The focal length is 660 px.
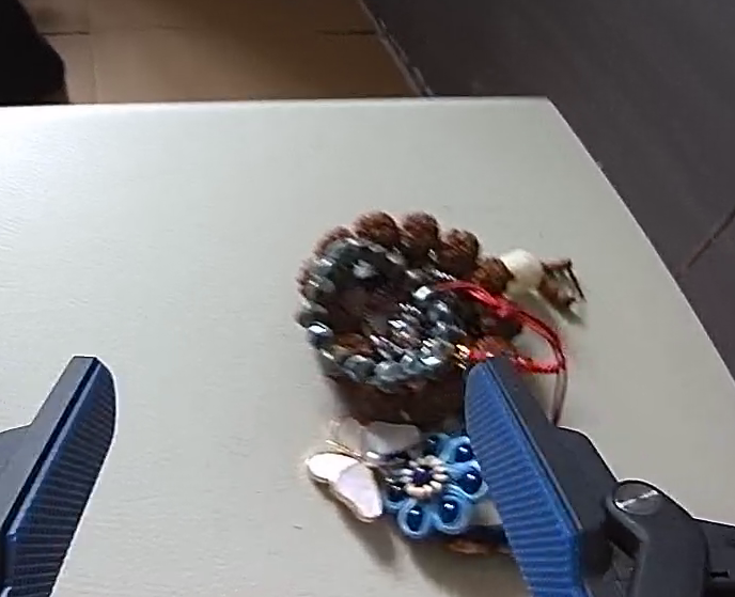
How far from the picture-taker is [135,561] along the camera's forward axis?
0.18 metres

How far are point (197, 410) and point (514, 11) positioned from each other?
840 mm

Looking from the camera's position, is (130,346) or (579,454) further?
(130,346)

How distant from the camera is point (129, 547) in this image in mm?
181

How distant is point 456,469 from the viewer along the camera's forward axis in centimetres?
21.1

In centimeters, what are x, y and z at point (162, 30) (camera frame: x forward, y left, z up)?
(102.3, 34.9, 45.7)

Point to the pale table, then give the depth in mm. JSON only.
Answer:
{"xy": [197, 200], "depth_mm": 266}

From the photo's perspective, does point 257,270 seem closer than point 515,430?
No

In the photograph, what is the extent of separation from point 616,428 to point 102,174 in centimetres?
24.3

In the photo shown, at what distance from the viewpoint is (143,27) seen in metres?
1.01

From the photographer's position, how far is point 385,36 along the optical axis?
1.20m

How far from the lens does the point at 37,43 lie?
739 mm

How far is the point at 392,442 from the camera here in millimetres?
227

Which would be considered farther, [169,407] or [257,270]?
[257,270]

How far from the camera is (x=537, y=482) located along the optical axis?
88 mm

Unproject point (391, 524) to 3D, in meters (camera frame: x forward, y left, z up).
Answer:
(0.214, -0.009, -0.077)

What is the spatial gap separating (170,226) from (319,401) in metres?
0.09

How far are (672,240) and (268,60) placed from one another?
71.7 centimetres
